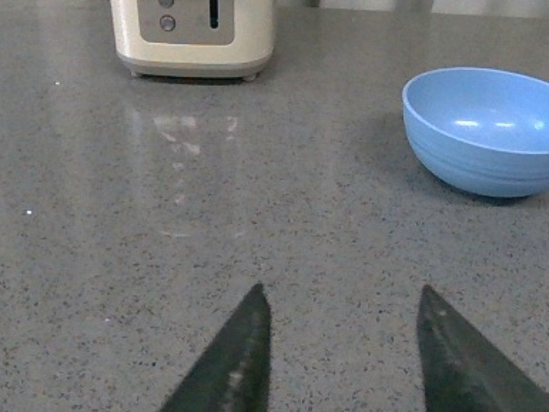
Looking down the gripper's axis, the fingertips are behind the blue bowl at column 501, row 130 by 33.2 centimeters.
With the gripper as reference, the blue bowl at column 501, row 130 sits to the right.
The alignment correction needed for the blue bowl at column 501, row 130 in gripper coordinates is 16.4 centimeters to the right and 11.7 centimeters down.
